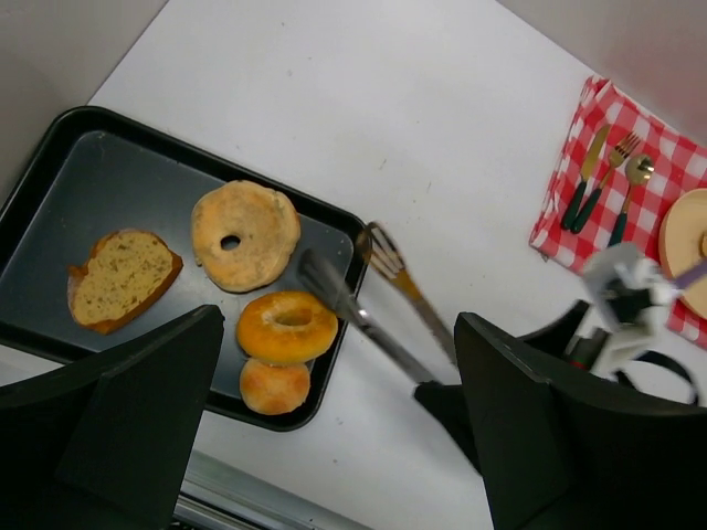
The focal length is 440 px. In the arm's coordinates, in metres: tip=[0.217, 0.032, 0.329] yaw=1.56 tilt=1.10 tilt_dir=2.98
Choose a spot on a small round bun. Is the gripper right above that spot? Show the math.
Small round bun: pixel (273, 391)
Where the gripper would land: (267, 340)
Offset right in the picture ≈ 0.011 m
Offset up in the picture ≈ -0.047 m
Picture right, in the arm's axes = (cos(yaw), sin(yaw)) = (cos(1.56), sin(1.56)) = (0.011, 1.000)
Picture up, in the arm's axes = (-sin(yaw), cos(yaw)) = (-1.000, 0.011)
Move = offset right × picture right + offset up × picture up = 0.011 × (0.011, 1.000) + (-0.047) × (-1.000, 0.011) = (0.047, 0.010) m
New position = tip + move = (0.217, 0.032) + (0.047, 0.010) = (0.264, 0.042) m
Length of the move = √(0.047² + 0.010²) = 0.048 m
Lined up (within 0.02 m)? 0.048 ≥ 0.02, so no
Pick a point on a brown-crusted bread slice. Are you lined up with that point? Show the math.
Brown-crusted bread slice: pixel (130, 267)
Where the gripper would land: (267, 340)
Offset right in the picture ≈ -0.127 m
Offset up in the picture ≈ 0.067 m
Picture right, in the arm's axes = (cos(yaw), sin(yaw)) = (cos(1.56), sin(1.56)) = (0.011, 1.000)
Picture up, in the arm's axes = (-sin(yaw), cos(yaw)) = (-1.000, 0.011)
Move = offset right × picture right + offset up × picture up = -0.127 × (0.011, 1.000) + 0.067 × (-1.000, 0.011) = (-0.068, -0.126) m
New position = tip + move = (0.217, 0.032) + (-0.068, -0.126) = (0.149, -0.094) m
Length of the move = √((-0.068)² + (-0.126)²) = 0.143 m
Lined up (within 0.02 m)? 0.143 ≥ 0.02, so no
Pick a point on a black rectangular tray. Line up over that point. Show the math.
Black rectangular tray: pixel (104, 173)
Where the gripper would land: (267, 340)
Offset right in the picture ≈ -0.165 m
Offset up in the picture ≈ 0.166 m
Picture right, in the arm's axes = (cos(yaw), sin(yaw)) = (cos(1.56), sin(1.56)) = (0.011, 1.000)
Picture up, in the arm's axes = (-sin(yaw), cos(yaw)) = (-1.000, 0.011)
Move = offset right × picture right + offset up × picture up = -0.165 × (0.011, 1.000) + 0.166 × (-1.000, 0.011) = (-0.168, -0.163) m
New position = tip + move = (0.217, 0.032) + (-0.168, -0.163) = (0.049, -0.131) m
Length of the move = √((-0.168)² + (-0.163)²) = 0.234 m
Lined up before moving (within 0.02 m)? 0.234 ≥ 0.02, so no
